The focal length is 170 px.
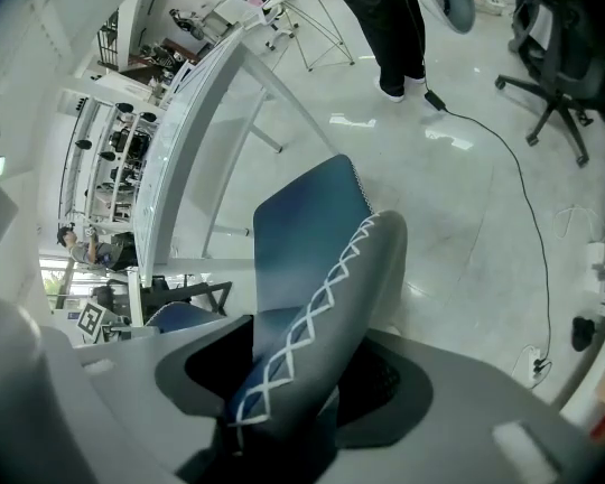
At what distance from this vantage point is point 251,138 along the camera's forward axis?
53.65 inches

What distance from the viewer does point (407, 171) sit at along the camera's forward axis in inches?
28.61

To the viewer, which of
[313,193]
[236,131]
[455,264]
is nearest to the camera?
[313,193]

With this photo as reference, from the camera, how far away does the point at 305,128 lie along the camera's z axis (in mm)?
1061

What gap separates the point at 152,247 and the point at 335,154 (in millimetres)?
906

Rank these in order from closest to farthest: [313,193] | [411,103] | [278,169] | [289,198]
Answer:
[313,193], [289,198], [411,103], [278,169]

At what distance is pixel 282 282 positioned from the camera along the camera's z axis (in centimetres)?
36.8

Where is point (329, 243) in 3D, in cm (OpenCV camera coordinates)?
(4.8, 0.3, 29.7)

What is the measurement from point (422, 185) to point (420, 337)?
28.10 inches

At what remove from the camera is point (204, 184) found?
0.60 metres

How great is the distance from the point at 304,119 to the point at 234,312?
144.3 centimetres

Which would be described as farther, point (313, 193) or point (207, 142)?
point (207, 142)

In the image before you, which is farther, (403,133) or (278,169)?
(278,169)

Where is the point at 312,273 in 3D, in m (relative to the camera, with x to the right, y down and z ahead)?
(0.018, 0.059, 0.312)

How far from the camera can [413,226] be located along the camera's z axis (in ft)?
2.32

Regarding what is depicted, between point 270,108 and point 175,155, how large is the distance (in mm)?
1369

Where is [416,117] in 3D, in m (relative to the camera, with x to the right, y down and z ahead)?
(0.609, -0.663, 0.690)

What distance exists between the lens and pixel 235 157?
1.720 ft

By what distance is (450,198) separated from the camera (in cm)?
61.9

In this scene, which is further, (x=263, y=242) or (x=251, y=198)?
(x=251, y=198)

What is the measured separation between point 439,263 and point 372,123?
81.6cm

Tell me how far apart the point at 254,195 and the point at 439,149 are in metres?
1.22

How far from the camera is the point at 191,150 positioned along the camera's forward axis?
36.3cm
